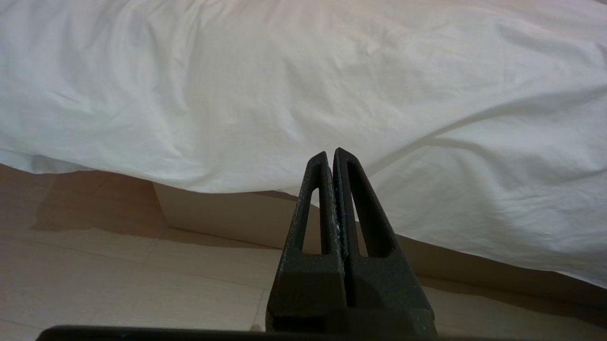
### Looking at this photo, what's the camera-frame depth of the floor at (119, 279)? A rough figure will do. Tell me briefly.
It's about 82 centimeters away.

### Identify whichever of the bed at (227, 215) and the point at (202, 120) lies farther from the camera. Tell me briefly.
Looks like the bed at (227, 215).

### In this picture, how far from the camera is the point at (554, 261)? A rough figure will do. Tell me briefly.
Roughly 52 centimeters.

